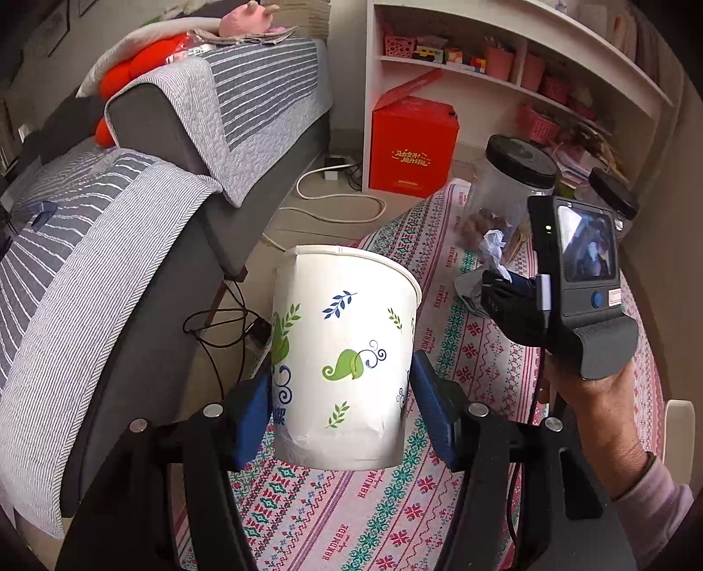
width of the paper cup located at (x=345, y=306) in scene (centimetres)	5.3
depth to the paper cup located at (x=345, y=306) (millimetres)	94
